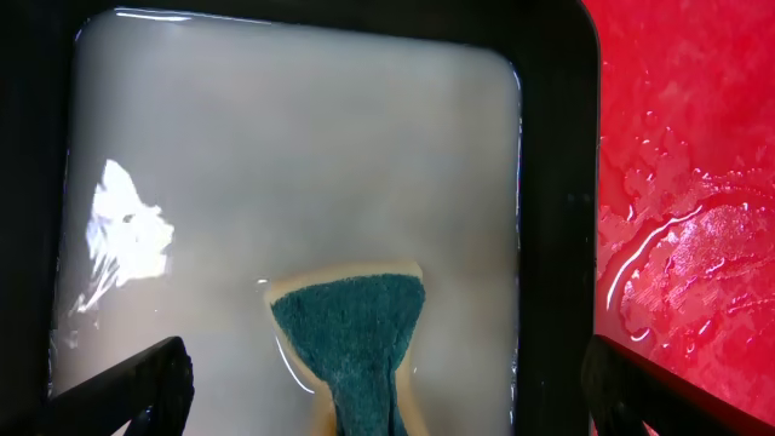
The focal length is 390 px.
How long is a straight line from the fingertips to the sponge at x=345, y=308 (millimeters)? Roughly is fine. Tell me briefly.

My estimate: 27 mm.

